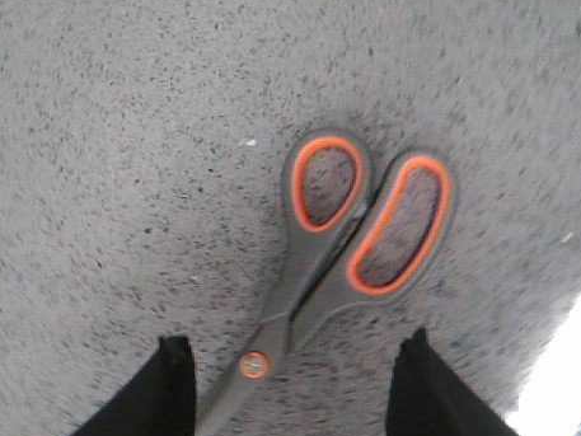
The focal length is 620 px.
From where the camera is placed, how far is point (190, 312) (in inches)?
11.30

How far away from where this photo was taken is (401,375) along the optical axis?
117mm

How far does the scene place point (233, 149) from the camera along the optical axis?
0.970 feet

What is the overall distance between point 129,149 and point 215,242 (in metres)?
0.064

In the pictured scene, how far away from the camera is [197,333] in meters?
0.285

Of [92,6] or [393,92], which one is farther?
[92,6]

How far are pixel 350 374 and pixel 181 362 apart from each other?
0.180 meters

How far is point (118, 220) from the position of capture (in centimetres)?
30.1

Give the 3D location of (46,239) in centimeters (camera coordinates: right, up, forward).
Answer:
(-11.8, -1.0, 30.6)

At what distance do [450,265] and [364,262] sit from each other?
37 millimetres

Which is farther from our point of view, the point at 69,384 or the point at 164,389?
the point at 69,384

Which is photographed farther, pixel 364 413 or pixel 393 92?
pixel 393 92

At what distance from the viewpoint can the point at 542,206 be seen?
0.869 feet

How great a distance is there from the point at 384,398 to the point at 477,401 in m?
0.182

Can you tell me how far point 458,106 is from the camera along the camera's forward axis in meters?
0.279

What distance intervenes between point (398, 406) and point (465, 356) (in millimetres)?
158

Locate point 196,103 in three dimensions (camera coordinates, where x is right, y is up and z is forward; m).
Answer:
(-0.046, 0.056, 0.303)

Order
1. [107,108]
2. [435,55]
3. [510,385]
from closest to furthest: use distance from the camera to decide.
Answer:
1. [510,385]
2. [435,55]
3. [107,108]

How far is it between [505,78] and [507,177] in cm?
4.5

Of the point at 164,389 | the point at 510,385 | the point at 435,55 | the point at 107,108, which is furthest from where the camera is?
the point at 107,108

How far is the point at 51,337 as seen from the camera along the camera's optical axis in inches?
11.70

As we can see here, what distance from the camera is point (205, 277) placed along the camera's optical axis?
288 mm

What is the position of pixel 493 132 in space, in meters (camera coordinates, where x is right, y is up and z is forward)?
(0.089, 0.037, 0.274)
